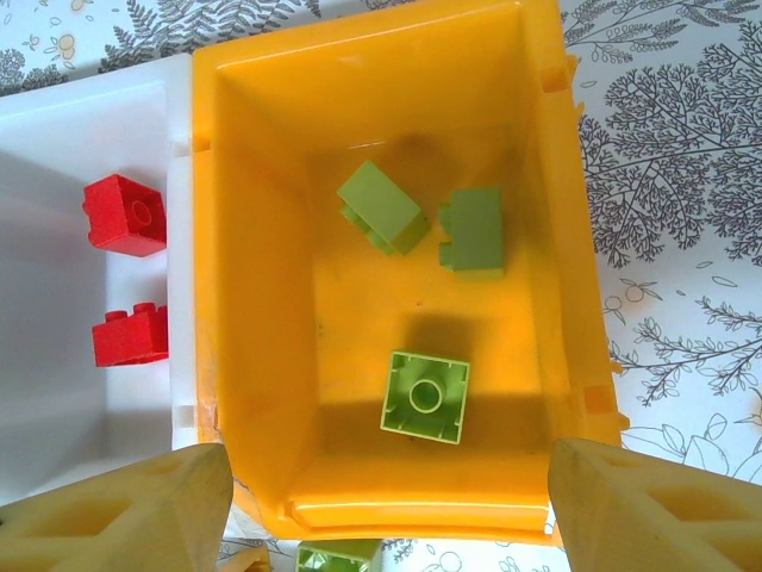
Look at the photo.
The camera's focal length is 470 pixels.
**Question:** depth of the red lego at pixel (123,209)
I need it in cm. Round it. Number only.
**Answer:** 21

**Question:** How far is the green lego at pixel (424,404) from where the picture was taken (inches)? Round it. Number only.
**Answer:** 7

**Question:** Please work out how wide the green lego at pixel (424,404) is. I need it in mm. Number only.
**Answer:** 31

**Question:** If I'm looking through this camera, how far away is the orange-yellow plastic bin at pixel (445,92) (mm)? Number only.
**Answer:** 174

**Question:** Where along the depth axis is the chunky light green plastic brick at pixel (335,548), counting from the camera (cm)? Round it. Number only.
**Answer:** 19

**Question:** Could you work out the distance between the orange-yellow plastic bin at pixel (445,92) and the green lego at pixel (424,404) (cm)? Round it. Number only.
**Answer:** 12

